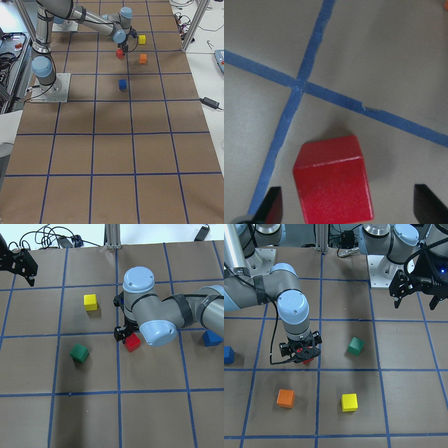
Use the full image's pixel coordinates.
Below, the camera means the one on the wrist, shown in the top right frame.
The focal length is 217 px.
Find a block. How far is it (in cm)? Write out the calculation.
Pixel: (333, 185)
Endpoints: (296, 189), (366, 176)
Apparent span = √((366 - 296)² + (189 - 176)²) = 71 px
Real span ≈ 4.8 cm
Depth = focal length × real span / apparent span = 217 × 4.8 / 71 = 14.7 cm
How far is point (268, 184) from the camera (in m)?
0.201
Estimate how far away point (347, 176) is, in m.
0.145
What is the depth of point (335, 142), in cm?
18.1
